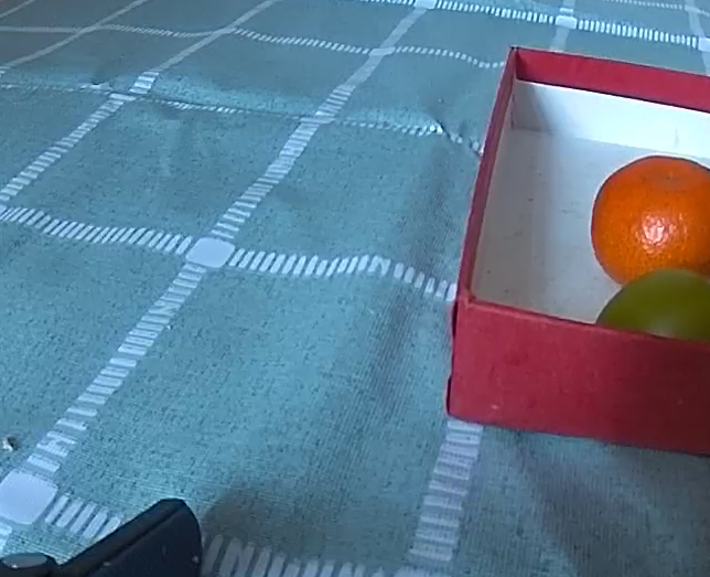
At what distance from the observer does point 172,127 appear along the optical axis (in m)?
0.33

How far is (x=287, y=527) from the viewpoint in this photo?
0.531 ft

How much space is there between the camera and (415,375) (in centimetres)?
20.2

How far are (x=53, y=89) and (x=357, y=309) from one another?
0.721ft

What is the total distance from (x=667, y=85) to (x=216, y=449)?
237 mm

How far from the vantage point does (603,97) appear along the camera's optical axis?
1.043 ft

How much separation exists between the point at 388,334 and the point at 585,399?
0.06 metres

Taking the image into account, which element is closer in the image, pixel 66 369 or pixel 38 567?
pixel 38 567

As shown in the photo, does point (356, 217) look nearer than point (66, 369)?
No

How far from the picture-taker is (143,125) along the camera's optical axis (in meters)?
0.33

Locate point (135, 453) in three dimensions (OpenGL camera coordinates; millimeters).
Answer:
(-50, -36, -178)

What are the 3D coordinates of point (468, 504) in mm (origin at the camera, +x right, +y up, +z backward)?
(23, -46, -168)

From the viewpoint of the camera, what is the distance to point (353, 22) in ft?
1.51

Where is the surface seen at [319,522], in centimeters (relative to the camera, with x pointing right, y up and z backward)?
(-0.8, -4.7, -16.3)

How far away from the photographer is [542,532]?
16.1 cm

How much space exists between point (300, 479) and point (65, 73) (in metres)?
0.29

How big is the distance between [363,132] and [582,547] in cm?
20.8

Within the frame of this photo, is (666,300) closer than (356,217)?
Yes

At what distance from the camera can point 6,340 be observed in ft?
0.69

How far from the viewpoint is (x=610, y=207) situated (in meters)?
0.22

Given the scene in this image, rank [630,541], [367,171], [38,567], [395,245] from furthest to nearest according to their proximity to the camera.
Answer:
[367,171]
[395,245]
[630,541]
[38,567]

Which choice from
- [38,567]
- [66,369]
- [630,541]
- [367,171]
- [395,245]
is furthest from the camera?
[367,171]

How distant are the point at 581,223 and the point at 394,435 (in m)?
0.12
